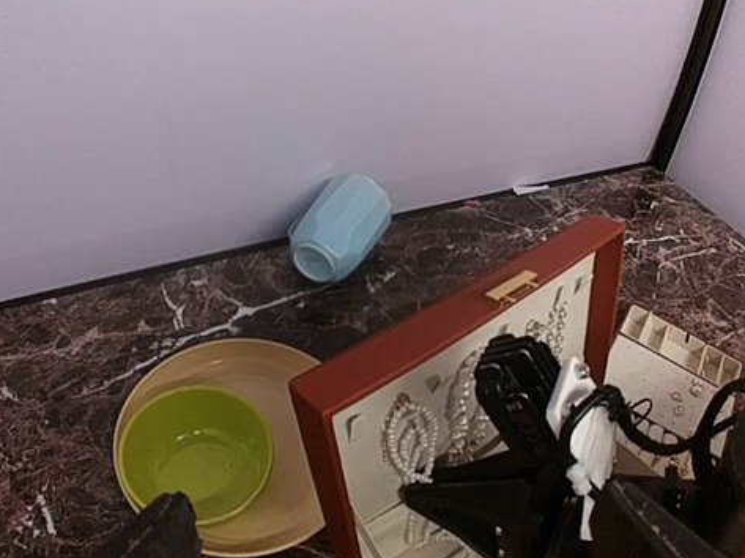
On which side of the case at [553, 293] does the gripper appear in the picture, right or left?
Answer: Left.
In this photo, with respect to the case at [553, 293], does the green bowl at [197, 440] appear left or right?
Answer: Left.
Going by the photo, to move the plate at [252, 369] to where the case at [553, 293] is, would you go right or left?
Answer: Right.
With a forward move of 160 mm, do the fingertips end up short of where they'd be level with the green bowl at [197, 440]? (Y/N)
Answer: Y.
Does the plate at [252, 369] lie farther from the camera than the case at [553, 293], or closer to it?
Answer: Farther.
